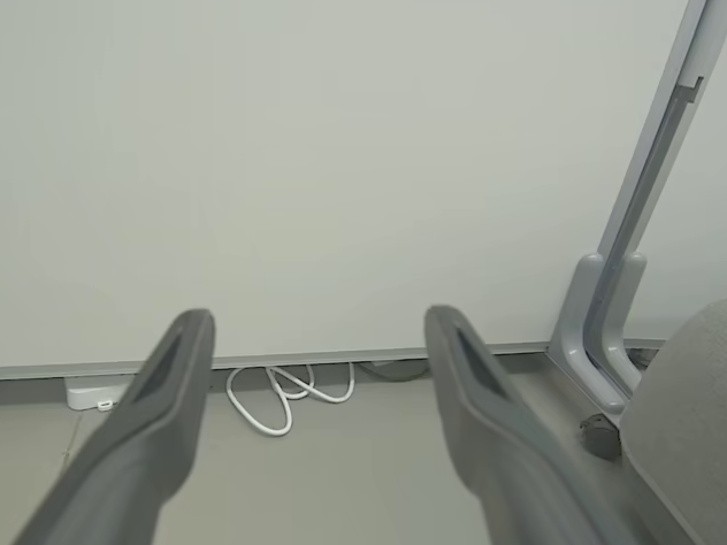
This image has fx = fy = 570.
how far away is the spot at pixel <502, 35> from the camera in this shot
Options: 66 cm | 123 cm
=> 66 cm
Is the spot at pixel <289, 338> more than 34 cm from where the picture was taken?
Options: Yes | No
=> Yes
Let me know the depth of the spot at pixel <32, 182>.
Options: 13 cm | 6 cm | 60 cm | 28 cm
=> 60 cm
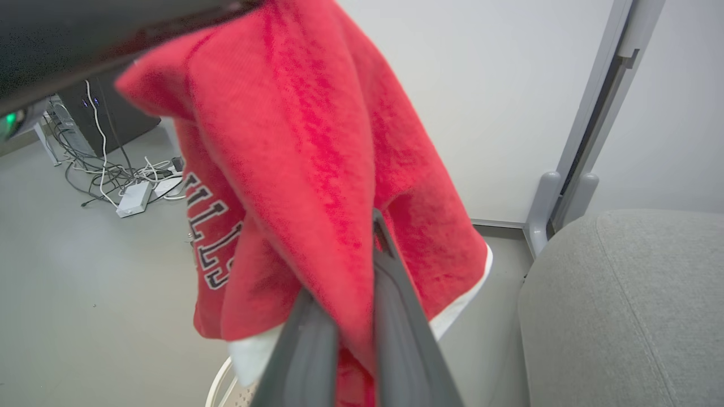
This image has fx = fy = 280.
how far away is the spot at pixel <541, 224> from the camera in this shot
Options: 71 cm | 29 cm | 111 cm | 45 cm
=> 71 cm
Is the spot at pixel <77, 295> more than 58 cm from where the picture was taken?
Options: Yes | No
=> Yes
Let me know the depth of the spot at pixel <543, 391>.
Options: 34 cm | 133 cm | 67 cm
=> 34 cm
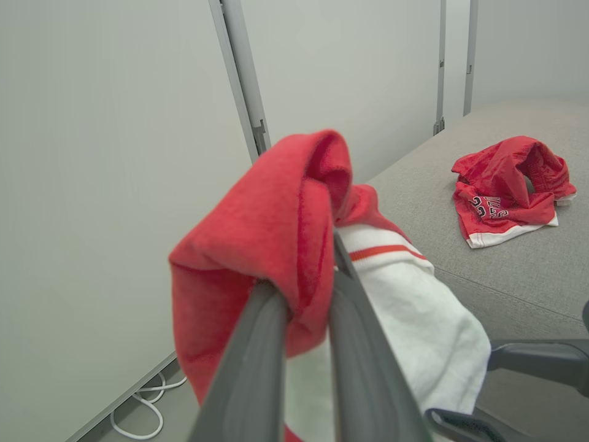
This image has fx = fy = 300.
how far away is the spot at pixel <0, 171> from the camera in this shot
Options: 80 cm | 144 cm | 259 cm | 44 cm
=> 44 cm
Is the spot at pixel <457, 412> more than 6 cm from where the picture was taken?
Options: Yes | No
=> Yes
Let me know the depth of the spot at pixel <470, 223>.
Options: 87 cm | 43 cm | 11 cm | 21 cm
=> 43 cm
